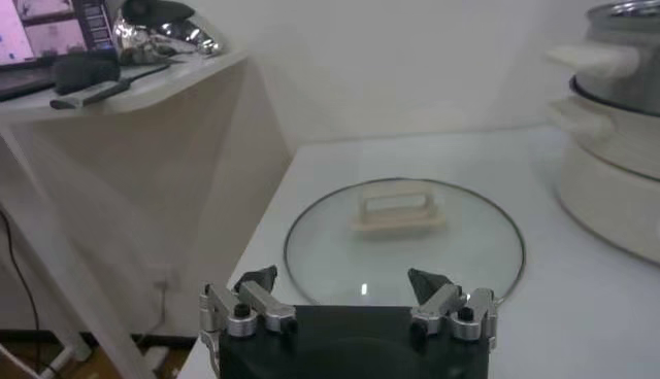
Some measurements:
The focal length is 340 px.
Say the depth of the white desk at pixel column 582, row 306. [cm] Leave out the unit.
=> 30.2
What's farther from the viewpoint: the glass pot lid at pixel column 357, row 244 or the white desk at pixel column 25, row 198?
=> white desk
